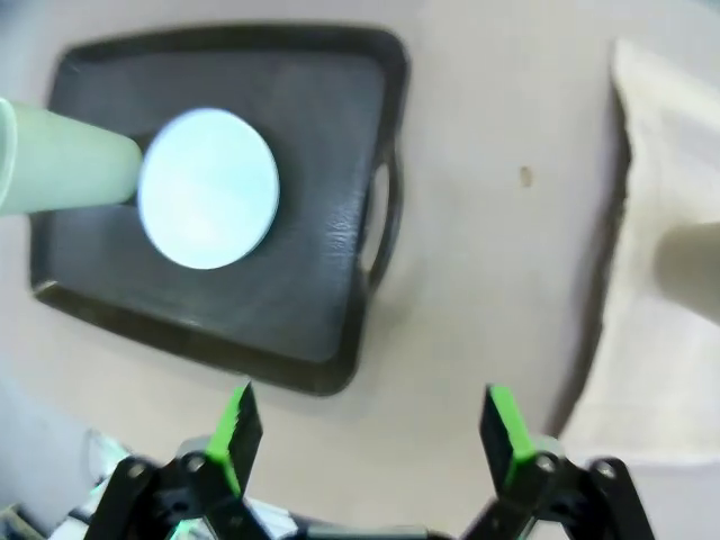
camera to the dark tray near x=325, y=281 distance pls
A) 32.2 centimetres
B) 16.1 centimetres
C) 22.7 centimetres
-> A)
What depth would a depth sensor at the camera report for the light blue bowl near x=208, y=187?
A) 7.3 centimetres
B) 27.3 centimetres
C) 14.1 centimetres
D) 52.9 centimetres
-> B)
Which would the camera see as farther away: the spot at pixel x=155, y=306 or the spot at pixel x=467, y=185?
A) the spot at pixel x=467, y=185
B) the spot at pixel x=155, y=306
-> B)
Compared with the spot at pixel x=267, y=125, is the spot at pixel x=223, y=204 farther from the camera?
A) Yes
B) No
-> B)
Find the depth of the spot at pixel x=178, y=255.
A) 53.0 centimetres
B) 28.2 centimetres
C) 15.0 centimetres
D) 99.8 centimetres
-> B)
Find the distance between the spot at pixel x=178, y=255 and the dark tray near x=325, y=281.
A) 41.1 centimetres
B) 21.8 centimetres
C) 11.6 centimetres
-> C)
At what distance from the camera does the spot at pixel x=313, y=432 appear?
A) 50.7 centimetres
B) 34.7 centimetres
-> B)
